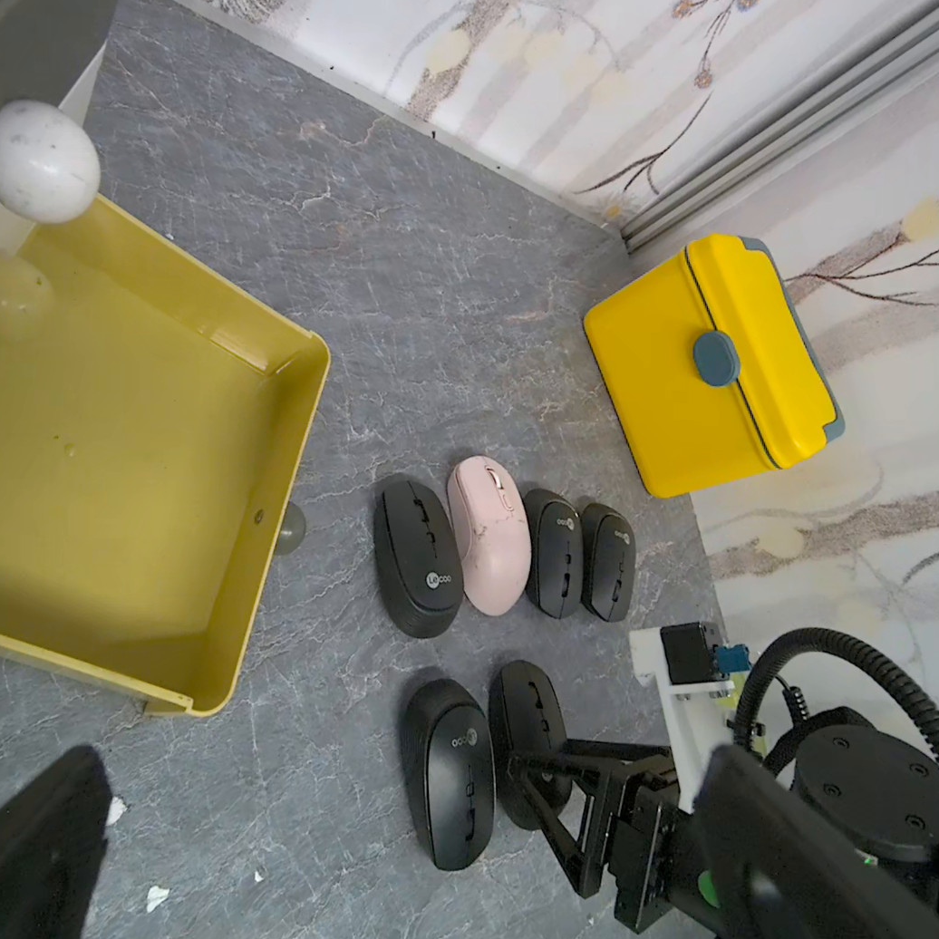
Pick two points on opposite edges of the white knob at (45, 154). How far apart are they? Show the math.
Physical size ≈ 2.7 cm
Edge pixels: (13, 210), (68, 116)
Size in the image = √((68 − 13)² + (210 − 116)²) = 109 px
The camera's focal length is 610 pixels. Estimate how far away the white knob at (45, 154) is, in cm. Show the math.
Distance = focal length × physical size / size in the image = 610 × 2.7 / 109 = 15.1 cm
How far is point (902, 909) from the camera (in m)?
0.062
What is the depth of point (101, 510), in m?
0.303
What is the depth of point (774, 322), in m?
0.592
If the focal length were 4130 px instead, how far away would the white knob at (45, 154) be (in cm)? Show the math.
Distance = focal length × physical size / size in the image = 4130 × 2.7 / 109 = 102.3 cm
